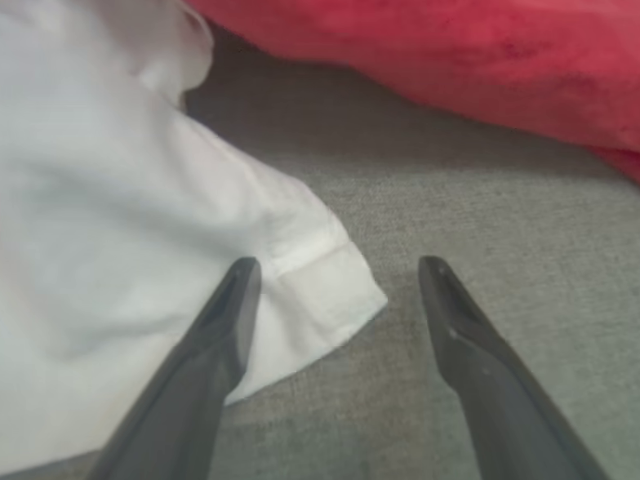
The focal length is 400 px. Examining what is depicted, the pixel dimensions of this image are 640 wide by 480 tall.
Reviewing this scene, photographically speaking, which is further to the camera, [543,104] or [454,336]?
[543,104]

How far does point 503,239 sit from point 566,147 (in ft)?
0.150

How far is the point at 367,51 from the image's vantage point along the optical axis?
88 millimetres

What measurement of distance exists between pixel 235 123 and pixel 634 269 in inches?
5.14

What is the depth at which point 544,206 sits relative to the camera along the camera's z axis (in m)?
0.120

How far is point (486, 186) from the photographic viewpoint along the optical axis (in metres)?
0.120

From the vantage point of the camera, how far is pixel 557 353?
10.4 cm

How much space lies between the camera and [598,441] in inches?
3.77

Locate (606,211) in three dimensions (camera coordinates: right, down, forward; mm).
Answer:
(94, -9, 123)

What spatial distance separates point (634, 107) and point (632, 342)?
0.067 meters

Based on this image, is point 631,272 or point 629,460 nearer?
point 629,460

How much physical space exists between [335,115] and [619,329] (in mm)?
106

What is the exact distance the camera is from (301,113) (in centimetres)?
12.3

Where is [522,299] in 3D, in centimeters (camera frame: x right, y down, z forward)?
(5.7, 1.7, 10.8)

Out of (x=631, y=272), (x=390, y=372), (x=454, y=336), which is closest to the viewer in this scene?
(x=454, y=336)

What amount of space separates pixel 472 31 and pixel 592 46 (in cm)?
3.3

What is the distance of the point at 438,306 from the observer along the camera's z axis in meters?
0.084

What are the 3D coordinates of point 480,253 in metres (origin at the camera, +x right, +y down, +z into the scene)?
(0.046, 0.004, 0.112)

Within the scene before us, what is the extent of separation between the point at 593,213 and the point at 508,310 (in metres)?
0.049

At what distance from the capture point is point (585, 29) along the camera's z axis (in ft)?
0.294

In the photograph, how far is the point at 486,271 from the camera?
0.360ft

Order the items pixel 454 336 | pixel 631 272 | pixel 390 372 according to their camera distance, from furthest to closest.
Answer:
pixel 631 272 > pixel 390 372 > pixel 454 336
